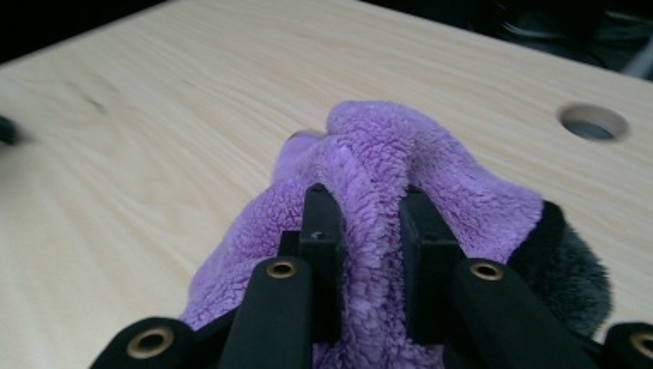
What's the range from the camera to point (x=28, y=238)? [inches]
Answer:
10.1 in, roughly.
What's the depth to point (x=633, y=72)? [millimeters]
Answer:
The camera is 1510 mm from point (x=633, y=72).
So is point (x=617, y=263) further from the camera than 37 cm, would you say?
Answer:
no
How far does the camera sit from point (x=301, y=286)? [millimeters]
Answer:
About 66 mm from the camera.
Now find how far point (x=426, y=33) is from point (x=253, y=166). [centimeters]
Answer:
The distance is about 26.3 cm.
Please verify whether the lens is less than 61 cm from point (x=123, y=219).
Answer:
yes
